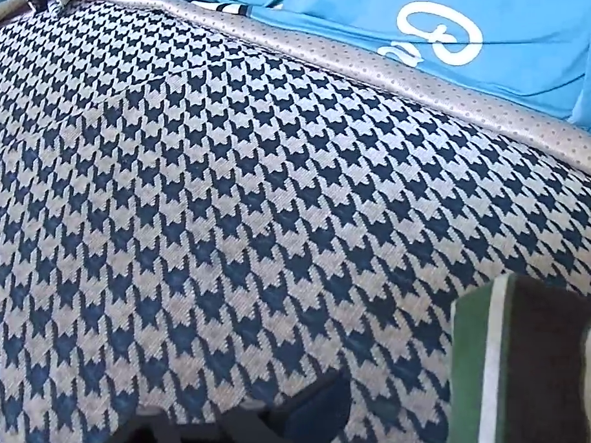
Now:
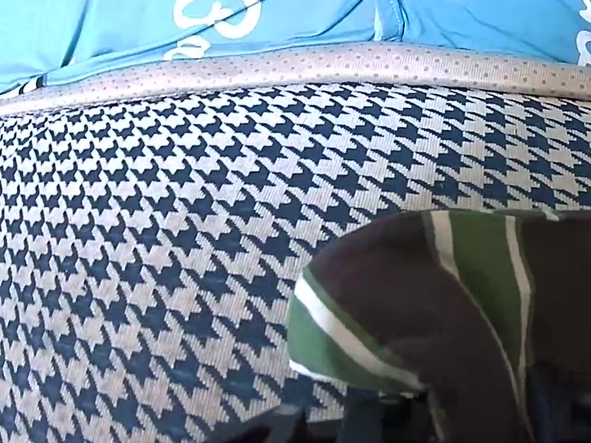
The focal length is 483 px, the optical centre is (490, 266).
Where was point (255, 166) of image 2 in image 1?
[452, 194]
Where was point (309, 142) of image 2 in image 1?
[500, 192]
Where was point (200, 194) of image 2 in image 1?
[399, 196]
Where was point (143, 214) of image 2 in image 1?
[341, 189]
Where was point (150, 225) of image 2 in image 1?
[347, 203]
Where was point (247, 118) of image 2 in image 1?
[448, 145]
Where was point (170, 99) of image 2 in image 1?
[373, 91]
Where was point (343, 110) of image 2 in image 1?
[530, 174]
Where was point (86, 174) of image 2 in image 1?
[283, 124]
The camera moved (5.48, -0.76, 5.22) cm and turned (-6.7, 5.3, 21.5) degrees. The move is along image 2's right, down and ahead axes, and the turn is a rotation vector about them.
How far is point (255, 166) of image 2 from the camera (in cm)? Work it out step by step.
In image 1: (452, 194)
Lens distortion: too large to triangulate
Depth ≈ 23.4 cm
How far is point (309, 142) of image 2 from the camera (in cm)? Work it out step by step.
In image 1: (500, 192)
Lens distortion: too large to triangulate
Depth ≈ 25.0 cm
